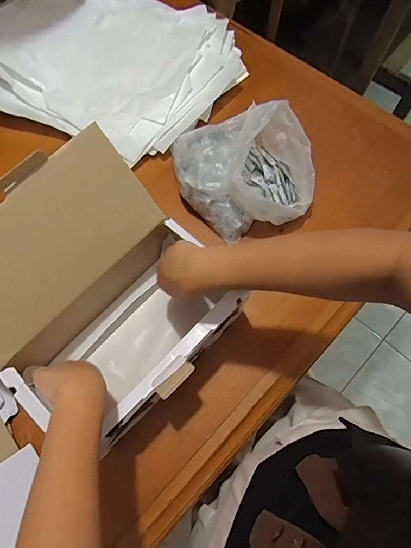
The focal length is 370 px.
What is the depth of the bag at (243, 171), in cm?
56.7
